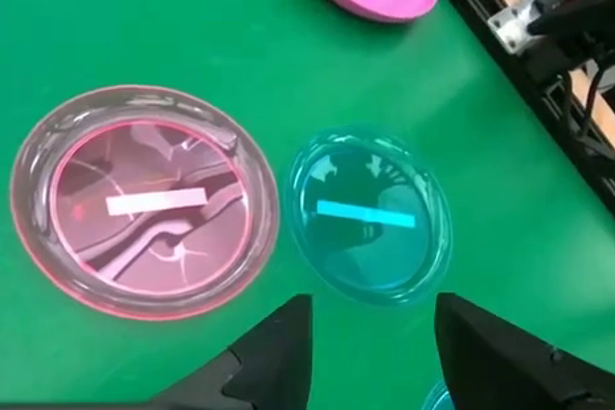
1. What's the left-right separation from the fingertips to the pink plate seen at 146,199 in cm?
Left by 13.0 centimetres
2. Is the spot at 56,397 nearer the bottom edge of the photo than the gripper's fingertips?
Yes
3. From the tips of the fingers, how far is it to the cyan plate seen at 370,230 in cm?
24.4 centimetres
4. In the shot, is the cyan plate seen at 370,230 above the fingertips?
Yes
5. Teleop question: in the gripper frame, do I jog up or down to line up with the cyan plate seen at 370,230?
Down
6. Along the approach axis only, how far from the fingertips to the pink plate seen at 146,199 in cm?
17.1 centimetres
